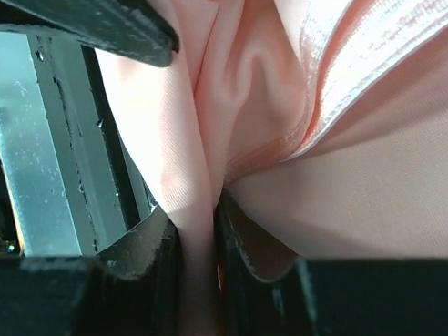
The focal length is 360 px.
gripper tip distance to the cloth at (323, 93) (cm) ... 7.1
